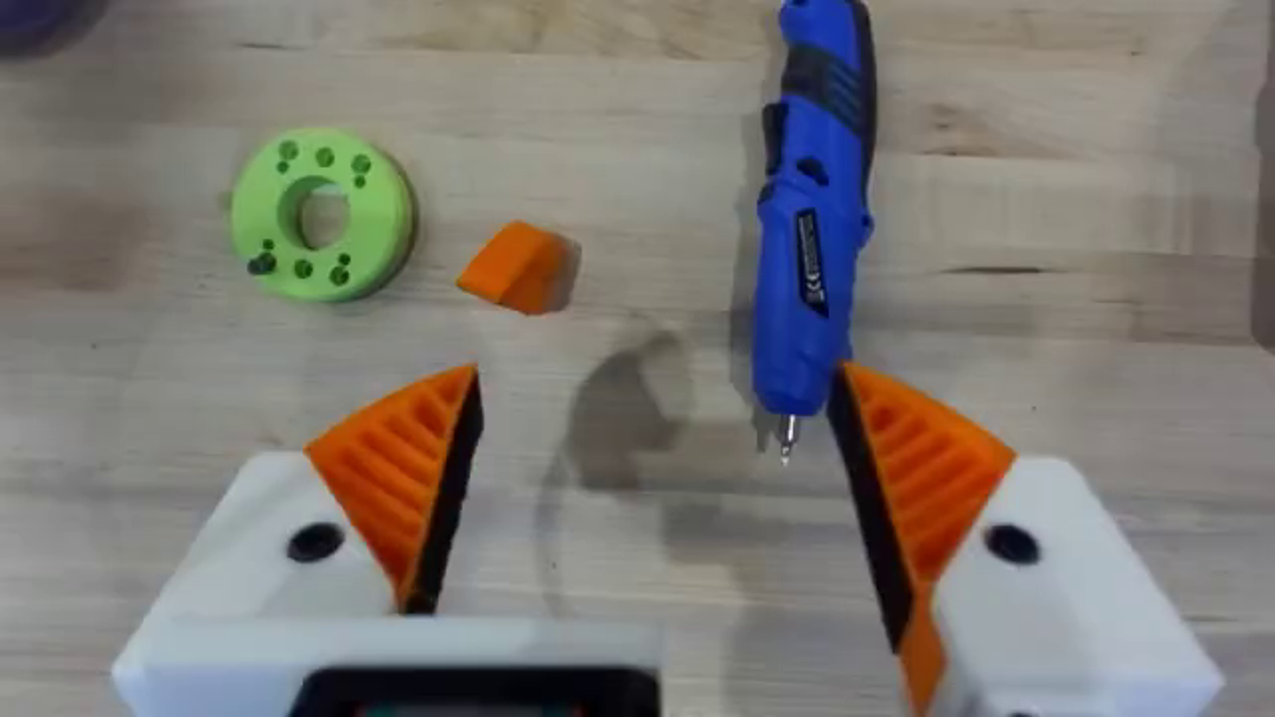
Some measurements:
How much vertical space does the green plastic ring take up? It stands 2.2 cm high.
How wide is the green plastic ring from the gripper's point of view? About 9.1 cm, judging by the image.
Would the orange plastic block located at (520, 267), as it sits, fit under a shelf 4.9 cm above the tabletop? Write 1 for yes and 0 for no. 0
